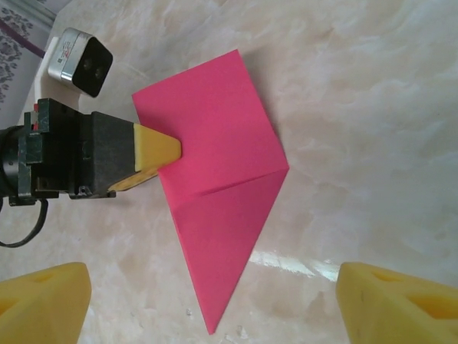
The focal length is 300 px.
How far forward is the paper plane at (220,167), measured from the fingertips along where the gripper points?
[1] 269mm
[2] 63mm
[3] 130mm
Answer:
[3] 130mm
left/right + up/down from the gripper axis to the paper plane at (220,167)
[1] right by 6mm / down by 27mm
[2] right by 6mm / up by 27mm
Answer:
[1] right by 6mm / down by 27mm
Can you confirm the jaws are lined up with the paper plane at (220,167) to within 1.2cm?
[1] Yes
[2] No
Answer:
[2] No
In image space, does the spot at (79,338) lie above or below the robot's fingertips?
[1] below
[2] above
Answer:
[1] below
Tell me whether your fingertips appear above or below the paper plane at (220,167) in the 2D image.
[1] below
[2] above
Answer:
[1] below
